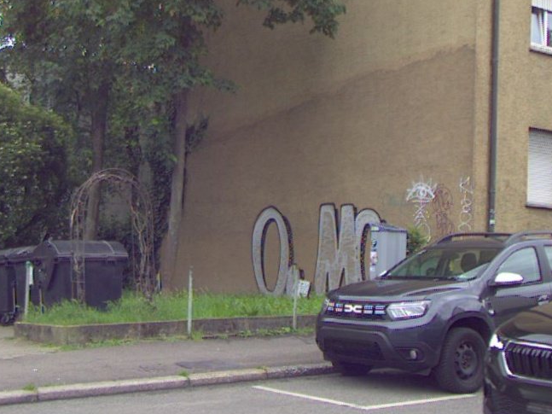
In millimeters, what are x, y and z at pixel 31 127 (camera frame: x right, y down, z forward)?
(-6715, -2104, 22440)

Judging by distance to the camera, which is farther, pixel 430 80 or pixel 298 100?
pixel 298 100

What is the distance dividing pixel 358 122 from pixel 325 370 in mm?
8676

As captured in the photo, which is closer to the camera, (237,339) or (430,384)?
(430,384)

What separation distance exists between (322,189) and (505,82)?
421cm

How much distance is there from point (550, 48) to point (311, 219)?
5690 millimetres

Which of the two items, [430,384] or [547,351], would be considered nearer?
[547,351]

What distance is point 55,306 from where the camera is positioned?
11.6m

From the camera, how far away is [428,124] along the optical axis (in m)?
16.8

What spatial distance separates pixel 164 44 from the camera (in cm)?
1630

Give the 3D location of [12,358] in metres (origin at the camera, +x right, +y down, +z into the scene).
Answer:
(-3.10, 1.72, 9.54)

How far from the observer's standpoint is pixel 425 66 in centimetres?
1687

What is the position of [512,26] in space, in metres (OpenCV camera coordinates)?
(4.34, -3.29, 17.07)

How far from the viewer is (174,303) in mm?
12346

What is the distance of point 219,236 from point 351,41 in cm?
594

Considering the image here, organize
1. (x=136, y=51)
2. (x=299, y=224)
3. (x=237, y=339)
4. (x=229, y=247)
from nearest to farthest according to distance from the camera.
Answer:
(x=237, y=339) → (x=136, y=51) → (x=299, y=224) → (x=229, y=247)

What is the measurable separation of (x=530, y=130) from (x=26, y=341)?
1095cm

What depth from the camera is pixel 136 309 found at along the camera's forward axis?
39.3 feet

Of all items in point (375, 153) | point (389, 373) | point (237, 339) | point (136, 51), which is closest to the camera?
point (389, 373)

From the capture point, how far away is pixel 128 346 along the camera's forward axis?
10.7m

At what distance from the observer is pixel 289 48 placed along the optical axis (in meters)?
19.8

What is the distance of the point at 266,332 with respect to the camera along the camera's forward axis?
40.8ft

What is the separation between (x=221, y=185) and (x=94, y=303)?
9330mm
